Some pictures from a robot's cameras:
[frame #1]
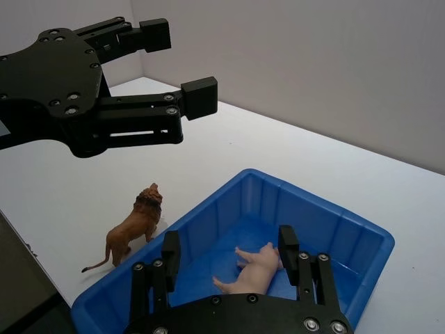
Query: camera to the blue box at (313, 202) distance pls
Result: Depth: 29.8 cm.
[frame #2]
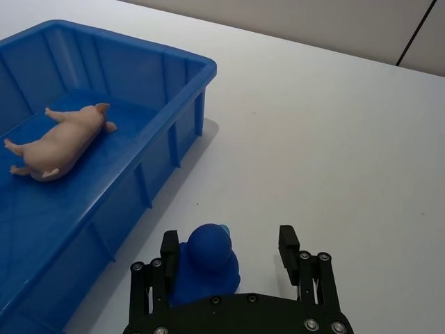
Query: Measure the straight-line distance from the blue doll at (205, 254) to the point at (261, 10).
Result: Best guess: 42.7 cm.
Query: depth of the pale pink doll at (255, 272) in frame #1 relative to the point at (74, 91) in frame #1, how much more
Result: It's 15.7 cm farther away.
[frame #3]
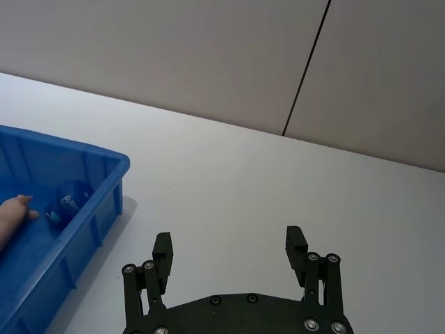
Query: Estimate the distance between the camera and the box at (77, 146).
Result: That's 29.3 cm.
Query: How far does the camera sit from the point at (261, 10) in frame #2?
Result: Estimated at 44.3 cm.
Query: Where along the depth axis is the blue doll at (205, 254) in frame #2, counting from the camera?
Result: It's about 15.0 cm away.
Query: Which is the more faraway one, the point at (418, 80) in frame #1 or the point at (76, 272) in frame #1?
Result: The point at (418, 80) in frame #1 lies farther out.
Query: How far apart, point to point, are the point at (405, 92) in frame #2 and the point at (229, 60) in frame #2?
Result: The distance is about 24.3 cm.
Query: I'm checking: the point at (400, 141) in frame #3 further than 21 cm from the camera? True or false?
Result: true
